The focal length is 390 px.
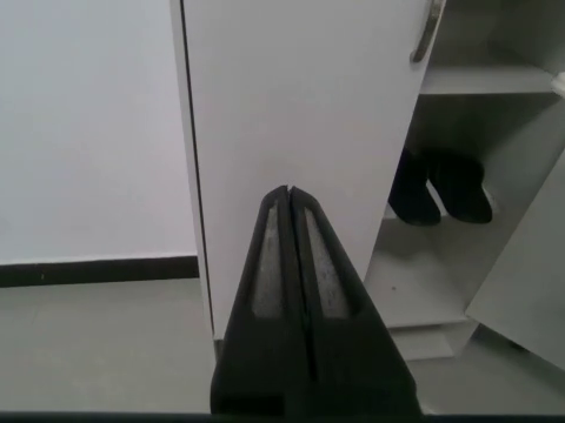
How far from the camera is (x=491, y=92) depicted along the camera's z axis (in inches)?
22.16

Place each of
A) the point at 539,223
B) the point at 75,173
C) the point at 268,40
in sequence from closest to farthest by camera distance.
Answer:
1. the point at 268,40
2. the point at 539,223
3. the point at 75,173

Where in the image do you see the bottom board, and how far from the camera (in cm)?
(412,276), 86.3 cm

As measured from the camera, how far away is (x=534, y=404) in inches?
33.48

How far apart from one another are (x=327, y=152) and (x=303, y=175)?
0.043 m

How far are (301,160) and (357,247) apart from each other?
0.629ft

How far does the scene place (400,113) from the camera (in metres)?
0.465

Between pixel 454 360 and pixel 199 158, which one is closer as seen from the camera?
pixel 199 158

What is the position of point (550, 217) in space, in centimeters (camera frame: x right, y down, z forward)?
(40.7, 1.0, 61.4)

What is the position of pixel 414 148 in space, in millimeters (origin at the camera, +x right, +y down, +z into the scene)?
(276, -132, 833)

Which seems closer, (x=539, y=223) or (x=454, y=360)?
(x=539, y=223)

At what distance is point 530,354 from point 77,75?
1.119m

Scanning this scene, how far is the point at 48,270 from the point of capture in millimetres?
903

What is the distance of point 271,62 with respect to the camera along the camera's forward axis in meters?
0.397

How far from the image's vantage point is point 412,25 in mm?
401

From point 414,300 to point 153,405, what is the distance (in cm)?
57.7

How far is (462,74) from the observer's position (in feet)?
1.907

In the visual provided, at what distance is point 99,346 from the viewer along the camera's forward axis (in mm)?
844
